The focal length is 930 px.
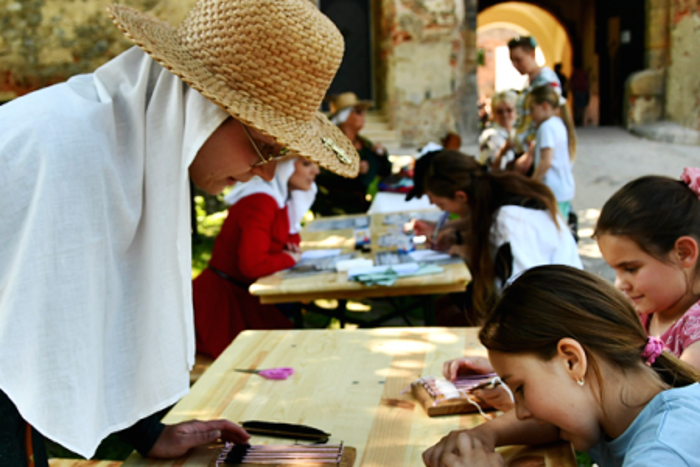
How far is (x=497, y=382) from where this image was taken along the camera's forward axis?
2.21 metres

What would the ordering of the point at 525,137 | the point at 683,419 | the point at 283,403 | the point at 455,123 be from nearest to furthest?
the point at 683,419 < the point at 283,403 < the point at 525,137 < the point at 455,123

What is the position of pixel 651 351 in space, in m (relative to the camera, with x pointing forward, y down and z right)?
(1.63, 0.20, 0.51)

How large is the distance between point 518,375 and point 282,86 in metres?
0.62

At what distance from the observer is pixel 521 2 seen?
921 inches

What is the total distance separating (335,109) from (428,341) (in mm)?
6258

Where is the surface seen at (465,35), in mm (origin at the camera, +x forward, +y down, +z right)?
(14638, -3041, 1766)

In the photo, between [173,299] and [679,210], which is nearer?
[173,299]

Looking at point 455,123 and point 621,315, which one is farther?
point 455,123

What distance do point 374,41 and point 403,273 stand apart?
10992 mm

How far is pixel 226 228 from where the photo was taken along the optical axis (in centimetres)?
451

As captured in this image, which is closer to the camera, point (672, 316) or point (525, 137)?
point (672, 316)

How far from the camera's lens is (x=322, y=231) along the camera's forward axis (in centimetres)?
589

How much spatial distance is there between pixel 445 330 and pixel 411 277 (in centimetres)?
116

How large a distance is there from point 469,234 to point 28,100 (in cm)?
315

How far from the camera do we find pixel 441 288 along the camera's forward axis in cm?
399

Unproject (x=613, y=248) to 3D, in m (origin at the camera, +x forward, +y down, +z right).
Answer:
(2.35, 0.04, 0.65)

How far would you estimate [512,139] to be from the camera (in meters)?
8.10

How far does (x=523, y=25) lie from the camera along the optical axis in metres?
32.4

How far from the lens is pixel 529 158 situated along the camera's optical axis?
23.3 ft

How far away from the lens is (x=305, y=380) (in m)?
2.40

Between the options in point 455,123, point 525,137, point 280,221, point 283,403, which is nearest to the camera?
point 283,403

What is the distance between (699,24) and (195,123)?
14.3 m
